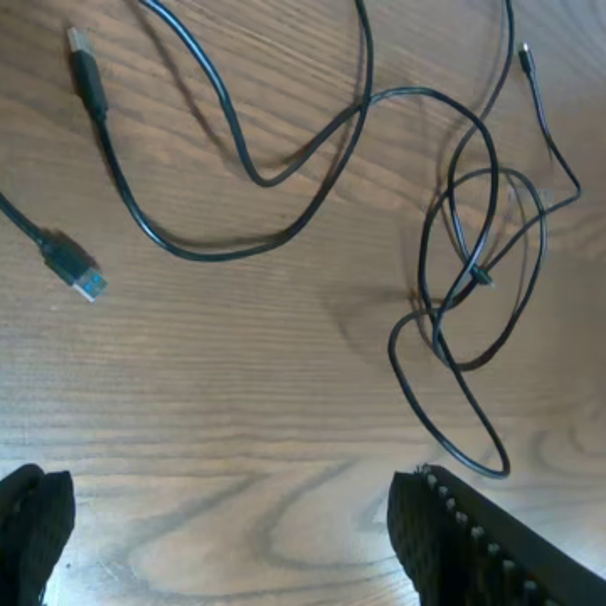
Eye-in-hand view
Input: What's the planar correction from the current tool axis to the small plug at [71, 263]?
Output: left by 7.8 centimeters and down by 2.6 centimeters
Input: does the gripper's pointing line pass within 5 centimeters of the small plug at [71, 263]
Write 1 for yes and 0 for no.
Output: 0
